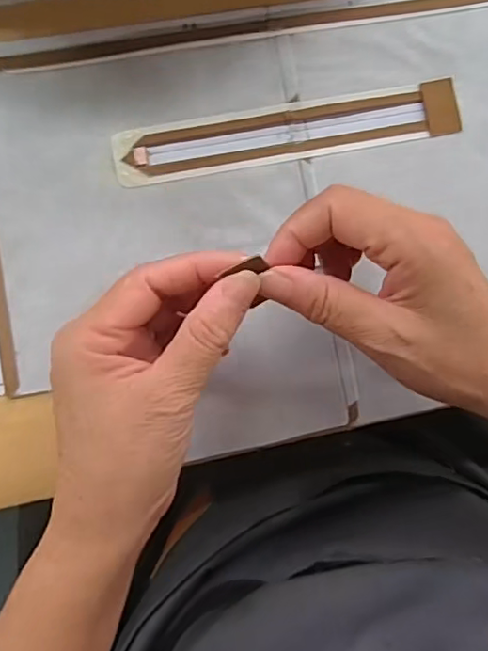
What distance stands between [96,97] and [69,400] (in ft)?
0.572

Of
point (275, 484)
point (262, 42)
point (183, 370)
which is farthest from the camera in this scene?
point (275, 484)

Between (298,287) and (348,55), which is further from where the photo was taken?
(348,55)

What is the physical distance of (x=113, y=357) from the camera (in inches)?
9.97

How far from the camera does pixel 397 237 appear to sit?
231 millimetres

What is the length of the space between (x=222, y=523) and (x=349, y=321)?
0.645ft

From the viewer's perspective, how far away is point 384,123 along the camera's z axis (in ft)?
1.083

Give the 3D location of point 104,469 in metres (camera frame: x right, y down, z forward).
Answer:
(-0.054, 0.056, 0.243)

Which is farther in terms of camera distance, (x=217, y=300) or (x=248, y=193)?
(x=248, y=193)

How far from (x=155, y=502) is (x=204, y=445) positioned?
89mm

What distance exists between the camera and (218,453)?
1.121 feet

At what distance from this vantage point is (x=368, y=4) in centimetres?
32.4

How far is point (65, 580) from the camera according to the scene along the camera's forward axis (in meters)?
0.249

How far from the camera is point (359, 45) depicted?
1.065 feet

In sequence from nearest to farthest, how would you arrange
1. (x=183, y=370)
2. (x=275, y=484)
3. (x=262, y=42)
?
(x=183, y=370) < (x=262, y=42) < (x=275, y=484)

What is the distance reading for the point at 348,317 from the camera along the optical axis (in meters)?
0.245

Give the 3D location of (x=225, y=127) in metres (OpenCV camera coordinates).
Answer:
(-0.011, -0.115, 0.330)

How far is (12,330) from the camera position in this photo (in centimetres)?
33.3

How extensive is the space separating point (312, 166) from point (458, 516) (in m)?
0.242

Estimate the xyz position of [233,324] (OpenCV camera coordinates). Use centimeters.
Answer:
(-0.4, -0.1, 24.9)

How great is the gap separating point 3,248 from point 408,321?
0.736 ft

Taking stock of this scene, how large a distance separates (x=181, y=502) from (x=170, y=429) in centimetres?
17.3

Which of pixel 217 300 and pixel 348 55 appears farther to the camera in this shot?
pixel 348 55
